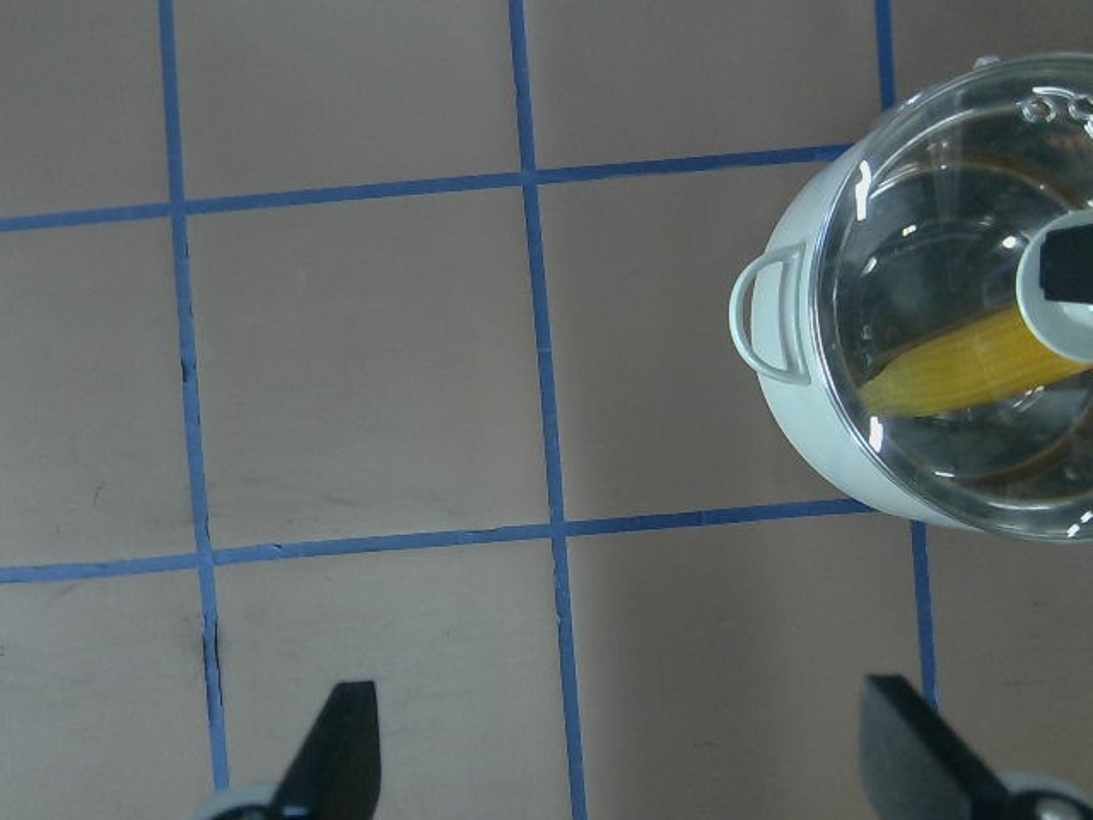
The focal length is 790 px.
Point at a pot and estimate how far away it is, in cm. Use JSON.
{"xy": [788, 412], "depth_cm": 46.4}
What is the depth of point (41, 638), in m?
0.536
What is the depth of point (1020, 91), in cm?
40.7
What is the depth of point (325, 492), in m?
0.533
